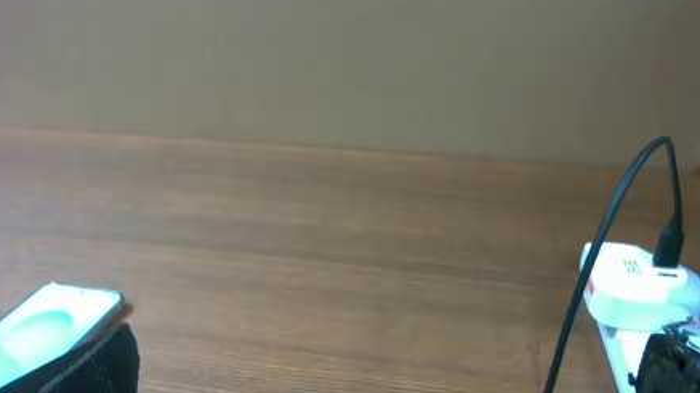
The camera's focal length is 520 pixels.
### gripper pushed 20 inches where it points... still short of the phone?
Nope.

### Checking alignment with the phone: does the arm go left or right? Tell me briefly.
Hmm, left.

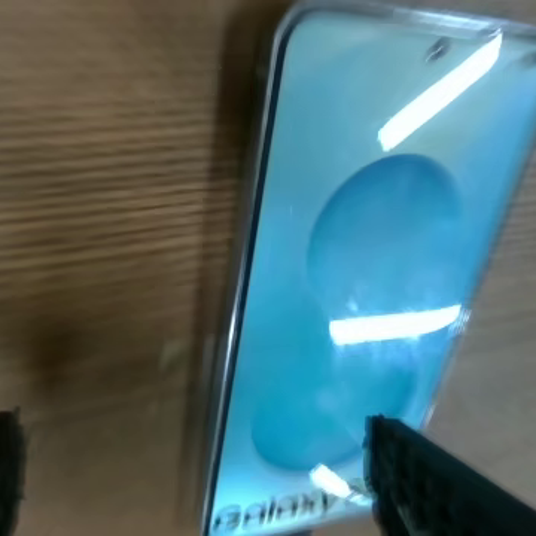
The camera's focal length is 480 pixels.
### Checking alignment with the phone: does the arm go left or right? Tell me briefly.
Hmm, right.

